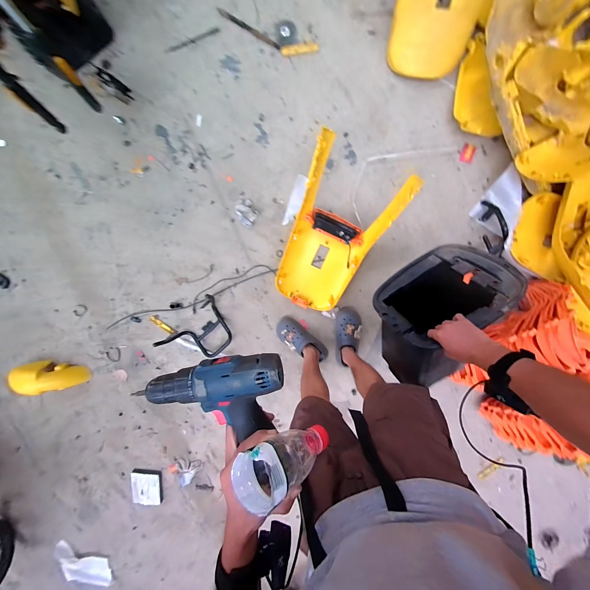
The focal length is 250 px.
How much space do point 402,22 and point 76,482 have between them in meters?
2.39

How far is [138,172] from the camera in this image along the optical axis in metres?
1.11

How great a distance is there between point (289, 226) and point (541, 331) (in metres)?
0.99

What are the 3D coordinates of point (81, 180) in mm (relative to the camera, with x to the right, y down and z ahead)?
(-946, -508, 1117)

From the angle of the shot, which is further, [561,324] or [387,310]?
[561,324]

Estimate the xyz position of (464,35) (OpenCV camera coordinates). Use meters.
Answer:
(0.606, -0.928, 0.900)

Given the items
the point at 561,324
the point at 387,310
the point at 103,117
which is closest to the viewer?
the point at 387,310

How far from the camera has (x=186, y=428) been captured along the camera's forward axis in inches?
49.42

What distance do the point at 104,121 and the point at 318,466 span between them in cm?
149.7

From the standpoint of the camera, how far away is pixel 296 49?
1.01 m

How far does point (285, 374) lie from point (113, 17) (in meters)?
1.67

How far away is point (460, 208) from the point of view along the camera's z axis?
1068mm

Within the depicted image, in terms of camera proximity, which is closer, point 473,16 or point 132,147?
point 473,16

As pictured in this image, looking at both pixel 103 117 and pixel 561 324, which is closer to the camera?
pixel 561 324

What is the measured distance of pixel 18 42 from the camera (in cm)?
92.9

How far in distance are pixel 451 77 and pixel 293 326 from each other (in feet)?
3.83

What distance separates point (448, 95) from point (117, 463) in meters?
2.20

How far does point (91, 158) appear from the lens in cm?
110.4

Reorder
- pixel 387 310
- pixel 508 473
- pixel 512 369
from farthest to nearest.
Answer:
pixel 508 473
pixel 387 310
pixel 512 369

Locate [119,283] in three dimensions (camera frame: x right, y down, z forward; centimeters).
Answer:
(-80.0, -5.3, 114.6)

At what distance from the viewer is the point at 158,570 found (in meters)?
1.36

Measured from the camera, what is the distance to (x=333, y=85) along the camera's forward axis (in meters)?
1.02

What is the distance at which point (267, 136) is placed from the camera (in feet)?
3.50
